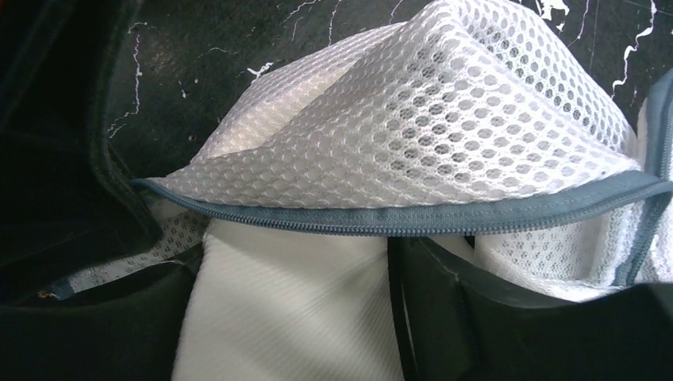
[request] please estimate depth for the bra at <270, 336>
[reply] 11 centimetres
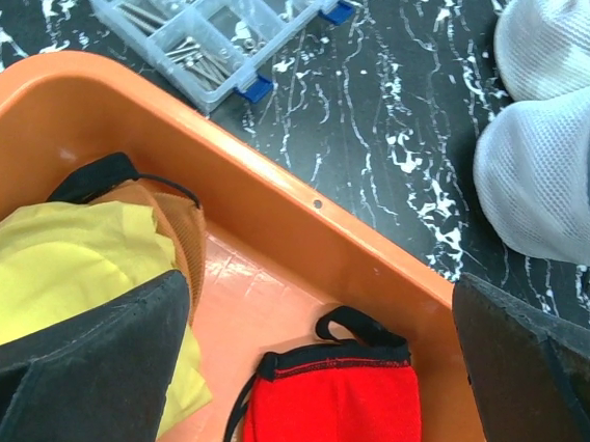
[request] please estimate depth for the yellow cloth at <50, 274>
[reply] 28 centimetres
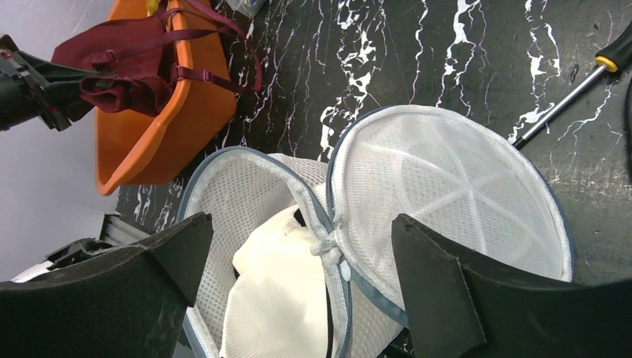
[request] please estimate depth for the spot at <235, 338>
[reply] 22 centimetres
